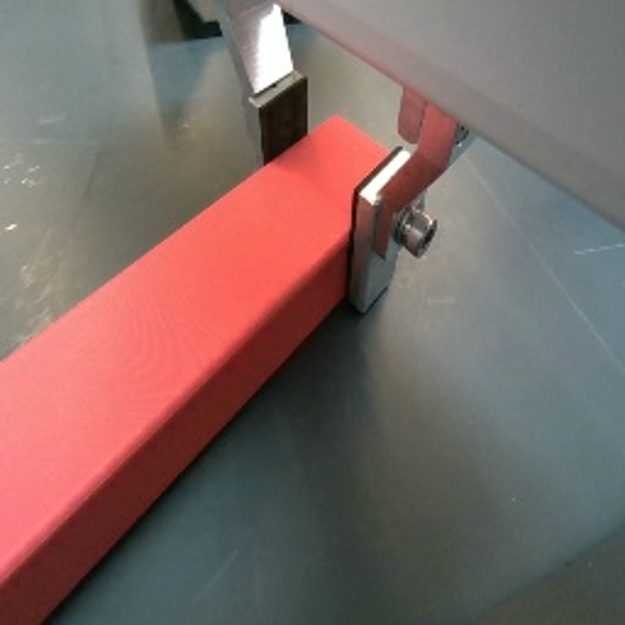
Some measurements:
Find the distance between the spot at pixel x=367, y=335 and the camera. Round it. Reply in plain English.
Close to 14 centimetres.

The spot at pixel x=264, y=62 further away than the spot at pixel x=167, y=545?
yes

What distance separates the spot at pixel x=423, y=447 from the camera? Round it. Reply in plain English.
Roughly 12 centimetres from the viewpoint.

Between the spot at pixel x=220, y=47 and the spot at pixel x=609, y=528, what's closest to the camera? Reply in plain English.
Looks like the spot at pixel x=609, y=528.

